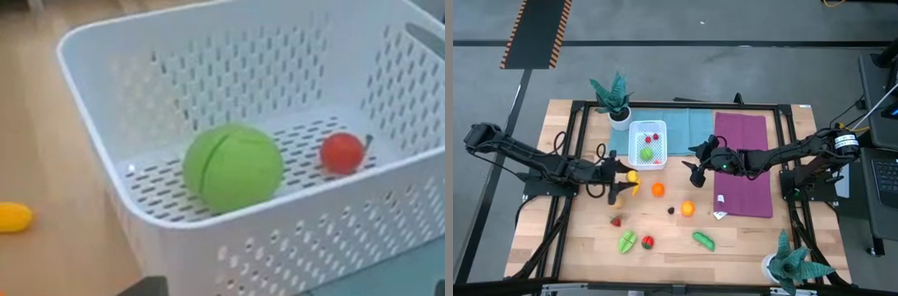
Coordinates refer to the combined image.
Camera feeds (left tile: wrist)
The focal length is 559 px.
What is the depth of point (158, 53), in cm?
30.5
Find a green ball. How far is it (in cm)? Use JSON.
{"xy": [233, 165], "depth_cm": 28.6}
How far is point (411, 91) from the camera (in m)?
0.329
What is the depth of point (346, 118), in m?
0.375
